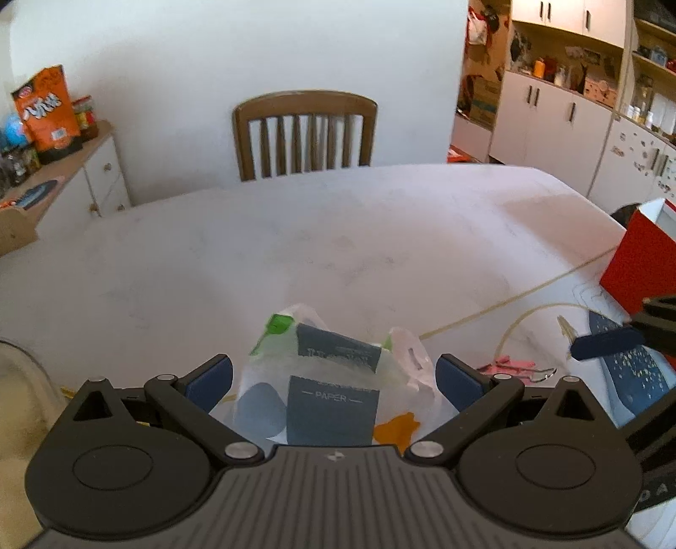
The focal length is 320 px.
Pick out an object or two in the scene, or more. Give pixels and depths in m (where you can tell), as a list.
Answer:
- red box (638, 262)
- white plastic tissue pack (334, 380): 0.153 m
- wooden chair (304, 135): 1.028 m

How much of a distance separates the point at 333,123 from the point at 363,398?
1.023 m

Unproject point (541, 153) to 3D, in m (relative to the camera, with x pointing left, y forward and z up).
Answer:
(-1.547, 1.850, 0.962)

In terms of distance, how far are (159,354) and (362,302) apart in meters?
0.171

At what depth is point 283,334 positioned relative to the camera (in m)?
0.169

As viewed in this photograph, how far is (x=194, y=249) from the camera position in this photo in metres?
0.310

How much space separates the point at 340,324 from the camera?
0.246m

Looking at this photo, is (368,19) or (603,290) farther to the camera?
(368,19)

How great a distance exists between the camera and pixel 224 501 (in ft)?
0.142

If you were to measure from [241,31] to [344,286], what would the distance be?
91.7 centimetres

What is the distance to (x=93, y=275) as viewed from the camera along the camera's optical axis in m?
0.275

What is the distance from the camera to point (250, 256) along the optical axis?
0.997ft

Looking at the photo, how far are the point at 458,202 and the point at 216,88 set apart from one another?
82.6 centimetres

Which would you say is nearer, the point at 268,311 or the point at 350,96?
the point at 268,311

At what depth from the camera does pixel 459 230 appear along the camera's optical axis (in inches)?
13.90

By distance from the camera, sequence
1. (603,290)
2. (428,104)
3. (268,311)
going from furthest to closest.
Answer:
(428,104)
(603,290)
(268,311)

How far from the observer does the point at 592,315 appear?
25.5 centimetres

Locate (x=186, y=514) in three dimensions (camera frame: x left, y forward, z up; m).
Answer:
(0.025, 0.038, -0.039)
